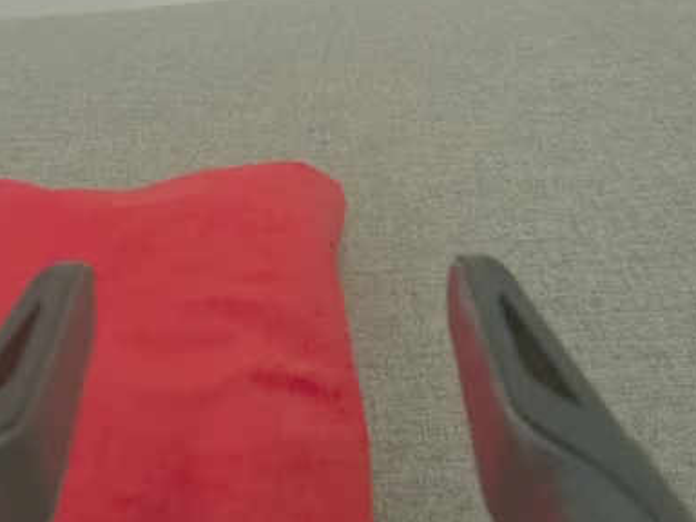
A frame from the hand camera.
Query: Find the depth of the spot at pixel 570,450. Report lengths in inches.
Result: Its depth is about 3.3 inches.
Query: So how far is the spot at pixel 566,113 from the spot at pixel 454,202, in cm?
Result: Straight line: 6.9 centimetres.
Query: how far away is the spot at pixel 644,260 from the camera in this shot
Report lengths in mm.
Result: That's 251 millimetres.
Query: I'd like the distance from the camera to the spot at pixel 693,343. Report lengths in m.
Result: It's about 0.227 metres away.
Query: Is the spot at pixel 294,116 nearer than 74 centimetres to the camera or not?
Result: Yes.
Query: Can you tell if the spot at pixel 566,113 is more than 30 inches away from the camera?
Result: No.
